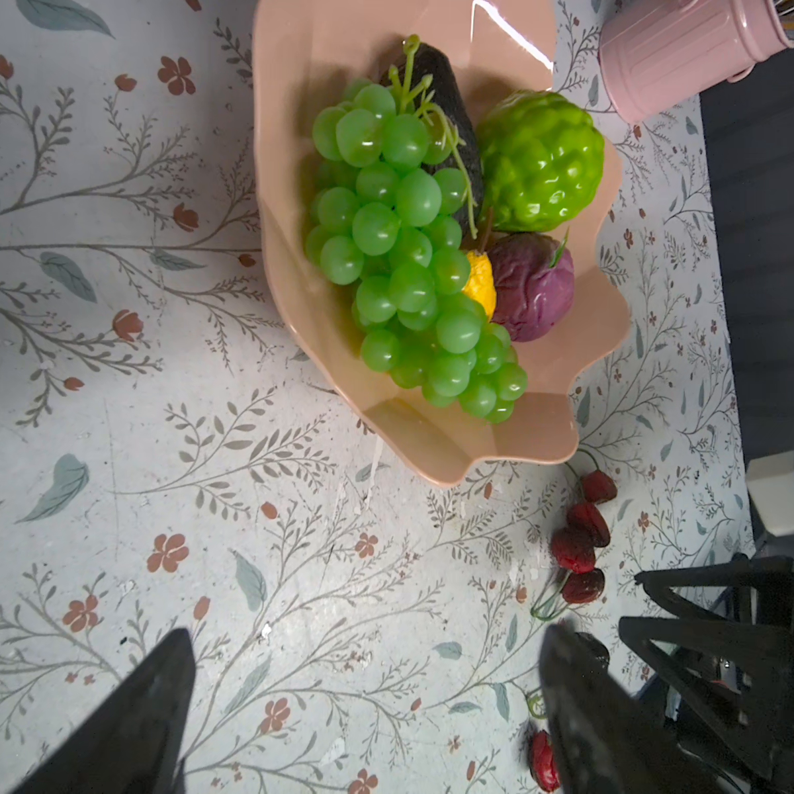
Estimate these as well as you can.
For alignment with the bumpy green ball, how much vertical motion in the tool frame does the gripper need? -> Target offset 9.7 cm up.
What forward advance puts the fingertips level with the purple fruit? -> 17.7 cm.
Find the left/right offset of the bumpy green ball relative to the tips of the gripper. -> Maybe 8.9 cm to the right.
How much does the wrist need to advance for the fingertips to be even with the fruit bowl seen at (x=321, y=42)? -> Roughly 18.0 cm ahead of the tips.
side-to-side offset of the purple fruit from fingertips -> Around 9.3 cm to the right.
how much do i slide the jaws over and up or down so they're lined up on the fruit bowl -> 1.6 cm to the left and 13.0 cm up to line up with the fruit bowl.
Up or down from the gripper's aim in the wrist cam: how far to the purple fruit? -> The purple fruit is 3.3 cm up.
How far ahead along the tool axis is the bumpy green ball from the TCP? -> Roughly 18.9 cm ahead of the tips.
